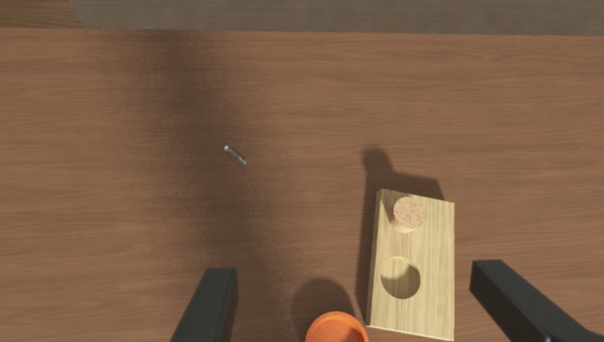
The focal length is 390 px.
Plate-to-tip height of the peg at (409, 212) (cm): 1.5
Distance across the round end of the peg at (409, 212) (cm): 2.8
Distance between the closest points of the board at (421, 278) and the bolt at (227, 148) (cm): 12.5
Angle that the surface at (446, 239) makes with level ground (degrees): 0
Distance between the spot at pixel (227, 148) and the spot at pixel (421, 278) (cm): 20.4
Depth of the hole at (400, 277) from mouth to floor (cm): 0.9
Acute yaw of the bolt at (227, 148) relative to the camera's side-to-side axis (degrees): 38
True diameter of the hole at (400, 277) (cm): 3.5
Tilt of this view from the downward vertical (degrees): 23
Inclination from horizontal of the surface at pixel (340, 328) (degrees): 0
